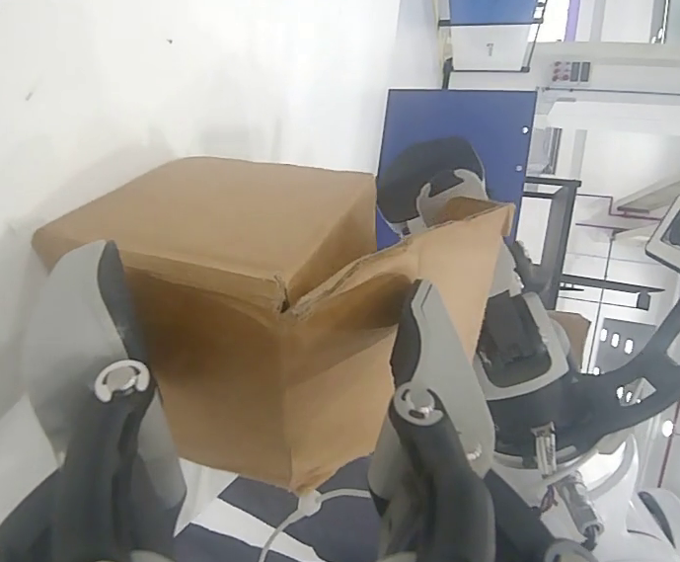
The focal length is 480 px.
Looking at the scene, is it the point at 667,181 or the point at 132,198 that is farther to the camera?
the point at 667,181

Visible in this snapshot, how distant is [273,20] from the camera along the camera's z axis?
264 millimetres

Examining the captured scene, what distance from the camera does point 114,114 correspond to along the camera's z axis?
15.3 centimetres

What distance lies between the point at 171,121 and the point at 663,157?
8.098 m

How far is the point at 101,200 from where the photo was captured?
14.5 cm

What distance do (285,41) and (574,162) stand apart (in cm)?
772.1

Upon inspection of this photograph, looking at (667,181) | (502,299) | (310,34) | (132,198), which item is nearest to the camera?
(132,198)

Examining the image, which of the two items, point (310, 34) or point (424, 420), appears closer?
point (424, 420)

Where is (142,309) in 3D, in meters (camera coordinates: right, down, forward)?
(-0.052, 0.008, 0.120)

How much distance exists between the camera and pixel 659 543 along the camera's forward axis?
0.800 feet

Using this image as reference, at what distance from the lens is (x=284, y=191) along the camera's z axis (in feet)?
0.503

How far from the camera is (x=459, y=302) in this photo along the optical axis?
0.528ft

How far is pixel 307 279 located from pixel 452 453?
2.09 inches

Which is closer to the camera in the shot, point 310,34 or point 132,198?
point 132,198

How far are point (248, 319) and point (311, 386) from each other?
0.027 m

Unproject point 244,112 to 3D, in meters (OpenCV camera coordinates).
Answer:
(-0.050, -0.089, 0.245)

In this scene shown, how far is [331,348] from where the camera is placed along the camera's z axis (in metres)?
0.124

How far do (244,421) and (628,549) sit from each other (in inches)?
8.50

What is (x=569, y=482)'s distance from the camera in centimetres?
21.9

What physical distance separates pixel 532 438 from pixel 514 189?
1.581ft

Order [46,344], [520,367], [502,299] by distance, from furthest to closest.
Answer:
[520,367] > [502,299] > [46,344]

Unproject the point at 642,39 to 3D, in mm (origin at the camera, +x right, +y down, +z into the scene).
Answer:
(3480, -2786, 5740)

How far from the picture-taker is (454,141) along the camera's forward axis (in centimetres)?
26.7
